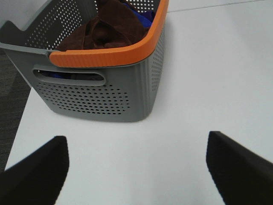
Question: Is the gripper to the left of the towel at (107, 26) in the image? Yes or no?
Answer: no

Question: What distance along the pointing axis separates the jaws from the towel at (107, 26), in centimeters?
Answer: 37.7 cm

